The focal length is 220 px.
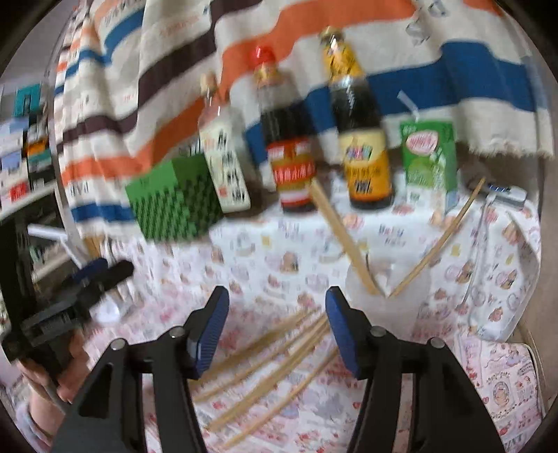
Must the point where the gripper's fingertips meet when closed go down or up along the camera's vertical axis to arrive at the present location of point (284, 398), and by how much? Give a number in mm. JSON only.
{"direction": "down", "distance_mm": 145}

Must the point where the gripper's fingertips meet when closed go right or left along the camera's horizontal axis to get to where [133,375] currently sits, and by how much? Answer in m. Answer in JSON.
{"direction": "left", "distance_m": 0.057}

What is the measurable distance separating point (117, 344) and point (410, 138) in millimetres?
309

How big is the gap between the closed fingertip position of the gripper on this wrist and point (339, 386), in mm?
157

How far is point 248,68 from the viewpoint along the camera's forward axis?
24.6cm

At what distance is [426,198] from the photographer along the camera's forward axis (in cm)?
21.1

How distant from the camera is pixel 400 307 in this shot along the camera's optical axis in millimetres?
164

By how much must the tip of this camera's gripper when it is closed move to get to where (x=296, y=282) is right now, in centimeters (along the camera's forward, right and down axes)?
(18.7, 2.7, 3.4)

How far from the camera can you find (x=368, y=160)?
0.217 meters

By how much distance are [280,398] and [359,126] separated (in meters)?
0.319

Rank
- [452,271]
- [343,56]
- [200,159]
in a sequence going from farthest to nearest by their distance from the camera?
[200,159], [452,271], [343,56]

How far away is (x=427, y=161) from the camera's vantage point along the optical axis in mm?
191

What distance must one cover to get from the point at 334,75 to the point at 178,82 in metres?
0.296

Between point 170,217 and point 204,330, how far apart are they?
0.295 m

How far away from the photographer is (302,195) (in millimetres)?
284

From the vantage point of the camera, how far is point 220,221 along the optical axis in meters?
0.357

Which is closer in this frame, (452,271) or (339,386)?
(339,386)

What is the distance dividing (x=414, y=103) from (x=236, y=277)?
1.275 ft

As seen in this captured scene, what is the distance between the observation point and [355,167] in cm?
23.1

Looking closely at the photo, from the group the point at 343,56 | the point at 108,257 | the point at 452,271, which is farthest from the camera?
the point at 108,257

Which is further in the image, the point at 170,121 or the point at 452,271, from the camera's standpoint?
the point at 170,121

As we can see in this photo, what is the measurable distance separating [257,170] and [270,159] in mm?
59

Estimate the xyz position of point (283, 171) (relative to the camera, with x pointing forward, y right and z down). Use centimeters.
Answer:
(27.6, 0.8, -8.4)

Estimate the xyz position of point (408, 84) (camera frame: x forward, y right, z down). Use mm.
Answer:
(186, 171, -197)

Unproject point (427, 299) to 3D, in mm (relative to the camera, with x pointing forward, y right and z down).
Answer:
(245, 218, 94)

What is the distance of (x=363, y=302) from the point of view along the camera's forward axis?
0.185 meters
